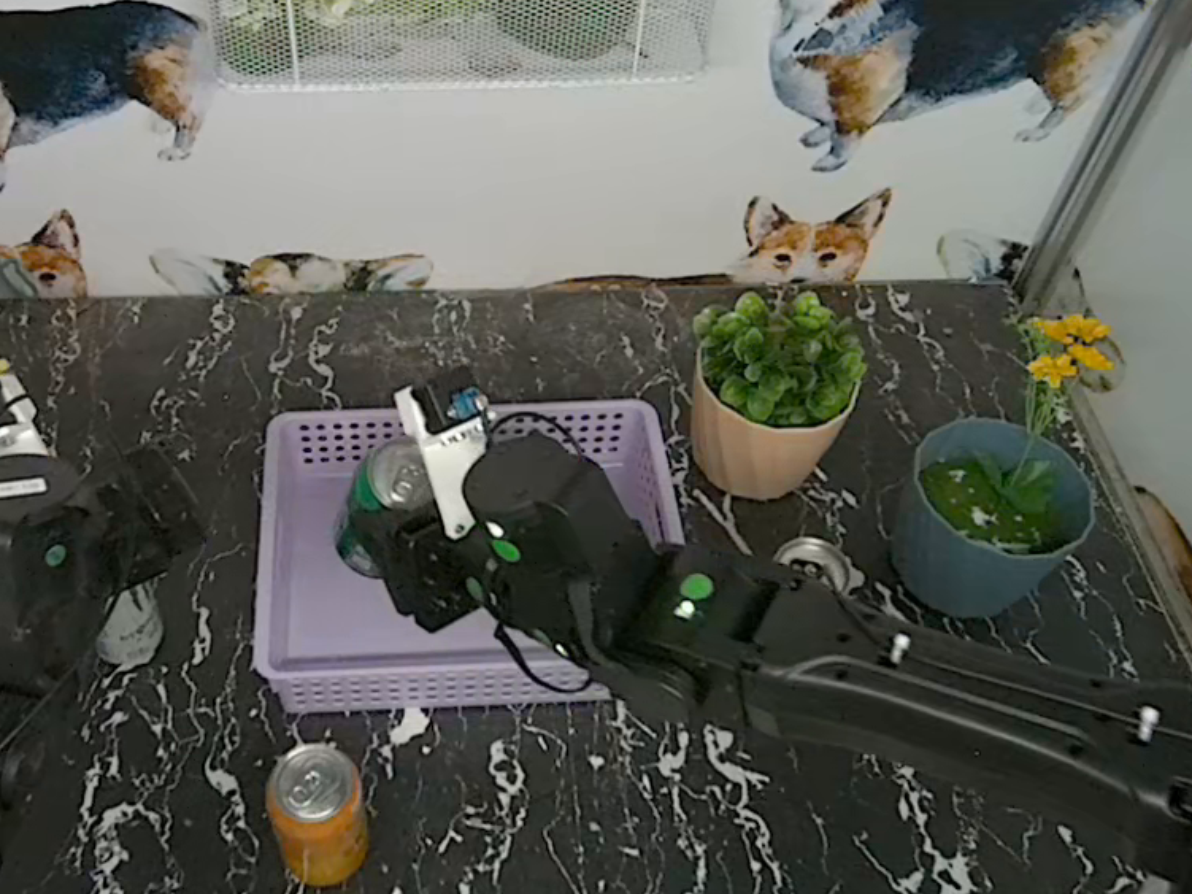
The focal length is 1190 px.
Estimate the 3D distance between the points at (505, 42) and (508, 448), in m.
0.49
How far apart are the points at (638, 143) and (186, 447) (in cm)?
52.3
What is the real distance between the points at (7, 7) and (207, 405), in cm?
39.8
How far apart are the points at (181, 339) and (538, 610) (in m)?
0.69
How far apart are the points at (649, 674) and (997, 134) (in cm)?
82.2
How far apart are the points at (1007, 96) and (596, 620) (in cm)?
79.8
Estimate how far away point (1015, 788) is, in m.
0.49
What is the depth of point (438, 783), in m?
0.91
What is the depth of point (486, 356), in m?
1.20
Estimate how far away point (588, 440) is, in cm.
107.4
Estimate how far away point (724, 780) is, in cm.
91.1
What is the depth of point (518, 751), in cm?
92.7
